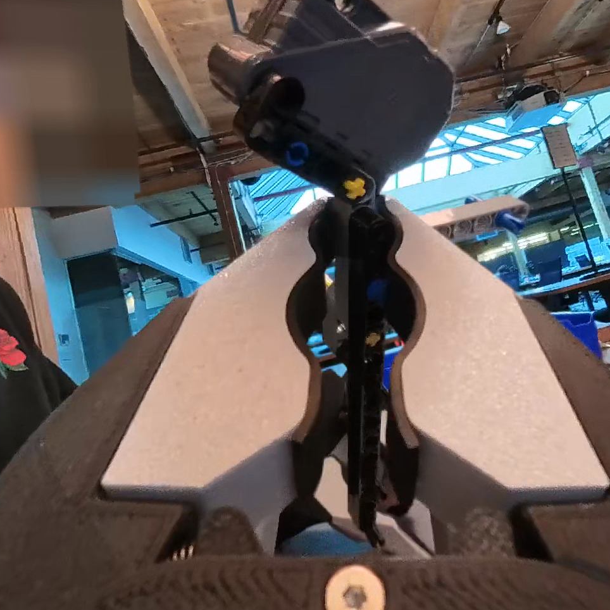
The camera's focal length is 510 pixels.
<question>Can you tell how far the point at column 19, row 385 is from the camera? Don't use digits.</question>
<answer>forty centimetres</answer>
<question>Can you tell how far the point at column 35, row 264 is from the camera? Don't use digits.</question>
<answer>one hundred six centimetres</answer>
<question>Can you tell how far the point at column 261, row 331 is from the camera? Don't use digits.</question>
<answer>nine centimetres</answer>
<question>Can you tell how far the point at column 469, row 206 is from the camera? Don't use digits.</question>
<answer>seventeen centimetres</answer>
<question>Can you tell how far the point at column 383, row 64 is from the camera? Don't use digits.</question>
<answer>ten centimetres</answer>
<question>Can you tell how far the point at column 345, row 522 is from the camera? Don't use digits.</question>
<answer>thirty centimetres</answer>
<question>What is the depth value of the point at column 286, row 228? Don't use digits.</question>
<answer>eleven centimetres</answer>
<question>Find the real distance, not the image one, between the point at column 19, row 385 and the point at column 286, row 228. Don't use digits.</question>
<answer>thirty-five centimetres</answer>
